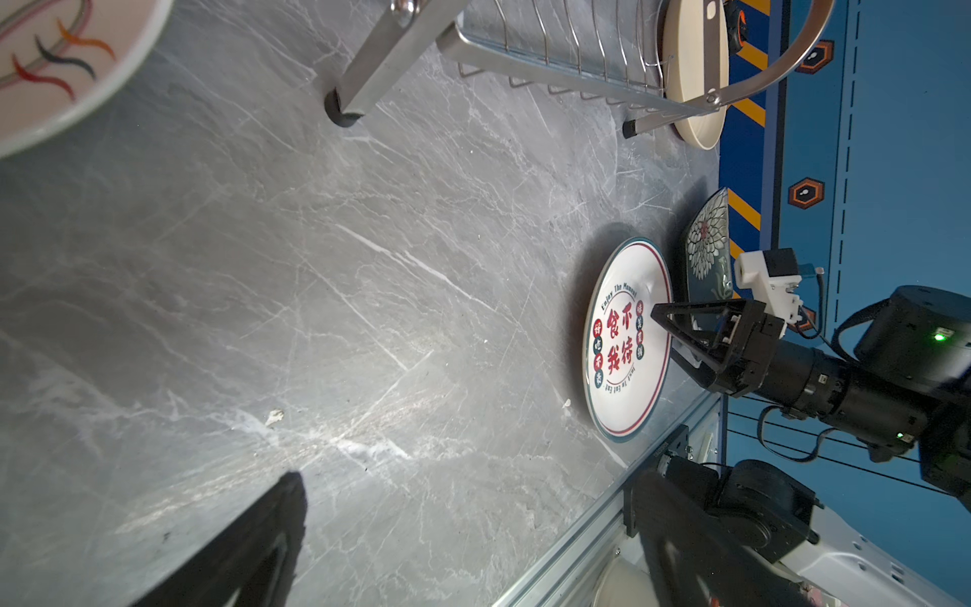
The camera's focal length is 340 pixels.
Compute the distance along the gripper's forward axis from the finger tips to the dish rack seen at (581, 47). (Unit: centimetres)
30.1 centimetres
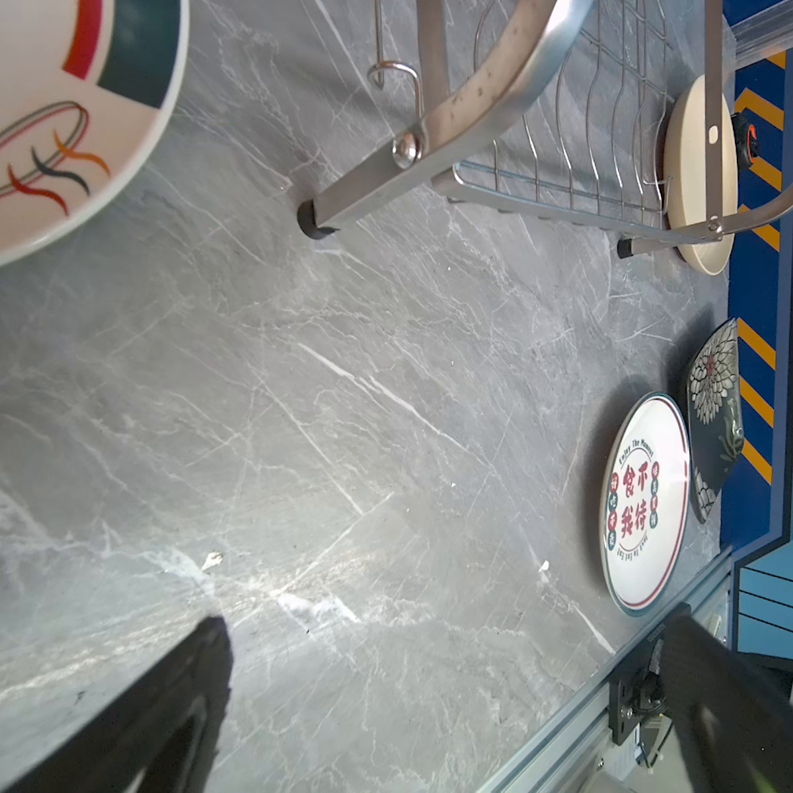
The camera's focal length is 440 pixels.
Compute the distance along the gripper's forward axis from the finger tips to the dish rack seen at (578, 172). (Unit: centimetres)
33.3 centimetres
